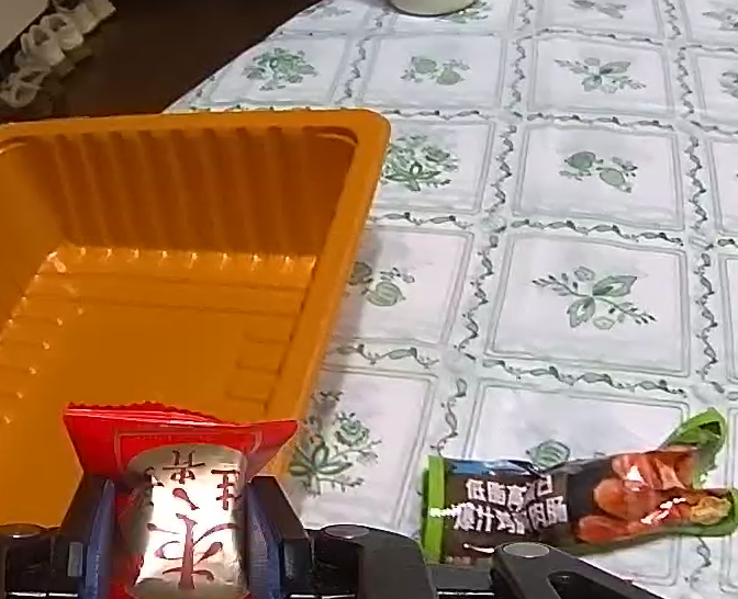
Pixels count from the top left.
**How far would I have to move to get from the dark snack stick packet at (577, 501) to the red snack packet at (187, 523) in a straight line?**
17.3 cm

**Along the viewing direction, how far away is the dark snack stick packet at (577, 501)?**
25.7 cm

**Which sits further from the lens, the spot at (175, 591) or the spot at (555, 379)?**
the spot at (555, 379)

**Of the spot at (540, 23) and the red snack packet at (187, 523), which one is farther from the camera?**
the spot at (540, 23)

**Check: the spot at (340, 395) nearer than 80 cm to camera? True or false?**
true

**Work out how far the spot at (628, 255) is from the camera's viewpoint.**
36.1 cm

